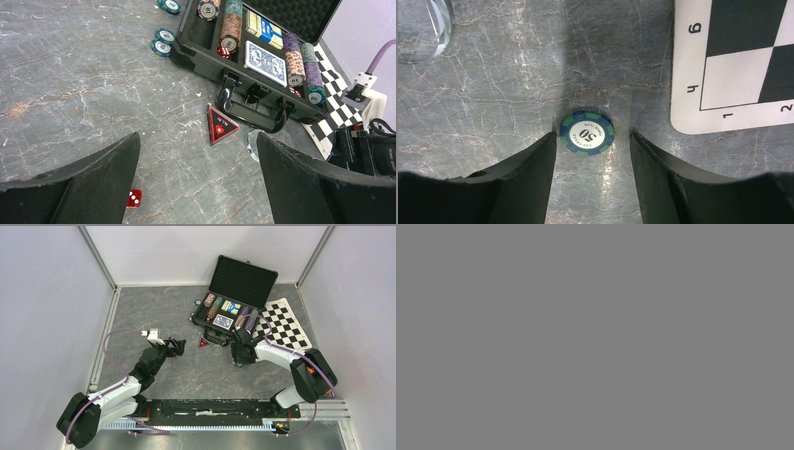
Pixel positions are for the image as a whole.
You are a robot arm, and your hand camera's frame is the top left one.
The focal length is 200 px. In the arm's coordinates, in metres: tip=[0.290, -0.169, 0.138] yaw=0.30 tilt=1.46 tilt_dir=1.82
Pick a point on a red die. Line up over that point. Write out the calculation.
Red die: pixel (135, 198)
Going straight down, the gripper lands at: (154, 178)
Error right in the picture ~ -0.021 m
Error up in the picture ~ -0.026 m
Picture right, in the arm's axes = (cos(yaw), sin(yaw)) = (cos(0.30), sin(0.30)) = (0.955, 0.296)
Picture up, in the arm's axes = (-sin(yaw), cos(yaw)) = (-0.296, 0.955)
Move = error right * picture right + error up * picture up = -0.021 * (0.955, 0.296) + (-0.026) * (-0.296, 0.955) = (-0.012, -0.031) m
New position = tip + move = (0.290, -0.169) + (-0.012, -0.031) = (0.278, -0.200) m
Distance to move = sqrt((-0.012)**2 + (-0.031)**2) = 0.033 m
Lined up to begin with (within 0.02 m)? 0.033 >= 0.02, so no
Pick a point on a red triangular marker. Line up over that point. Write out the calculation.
Red triangular marker: pixel (220, 125)
Going straight down, the gripper lands at: (154, 178)
Error right in the picture ~ 0.094 m
Error up in the picture ~ 0.090 m
Picture right, in the arm's axes = (cos(yaw), sin(yaw)) = (cos(0.30), sin(0.30)) = (0.955, 0.296)
Picture up, in the arm's axes = (-sin(yaw), cos(yaw)) = (-0.296, 0.955)
Move = error right * picture right + error up * picture up = 0.094 * (0.955, 0.296) + 0.090 * (-0.296, 0.955) = (0.063, 0.114) m
New position = tip + move = (0.290, -0.169) + (0.063, 0.114) = (0.353, -0.055) m
Distance to move = sqrt(0.063**2 + 0.114**2) = 0.130 m
Lined up to begin with (within 0.02 m)? 0.130 >= 0.02, so no
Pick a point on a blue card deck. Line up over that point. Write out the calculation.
Blue card deck: pixel (265, 63)
Going straight down, the gripper lands at: (154, 178)
Error right in the picture ~ 0.162 m
Error up in the picture ~ 0.206 m
Picture right, in the arm's axes = (cos(yaw), sin(yaw)) = (cos(0.30), sin(0.30)) = (0.955, 0.296)
Picture up, in the arm's axes = (-sin(yaw), cos(yaw)) = (-0.296, 0.955)
Move = error right * picture right + error up * picture up = 0.162 * (0.955, 0.296) + 0.206 * (-0.296, 0.955) = (0.094, 0.245) m
New position = tip + move = (0.290, -0.169) + (0.094, 0.245) = (0.384, 0.076) m
Distance to move = sqrt(0.094**2 + 0.245**2) = 0.262 m
Lined up to begin with (within 0.02 m)? 0.262 >= 0.02, so no
